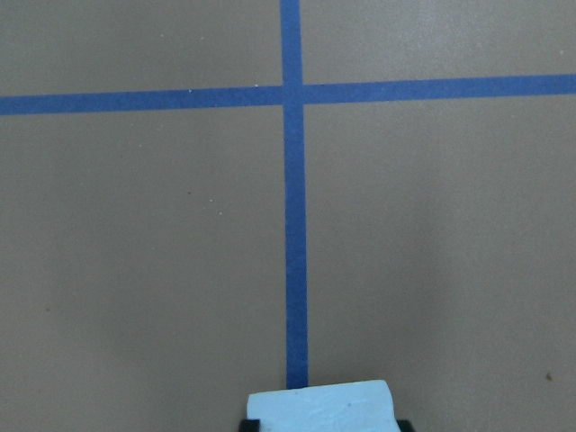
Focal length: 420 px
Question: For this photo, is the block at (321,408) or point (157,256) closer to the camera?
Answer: the block at (321,408)

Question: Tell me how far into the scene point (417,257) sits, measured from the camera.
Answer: approx. 19.5 cm

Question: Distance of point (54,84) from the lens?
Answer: approx. 21.4 cm

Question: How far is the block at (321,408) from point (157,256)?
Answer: approx. 10.2 cm

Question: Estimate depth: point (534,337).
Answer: approx. 18.9 cm

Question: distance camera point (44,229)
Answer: approx. 20.7 cm

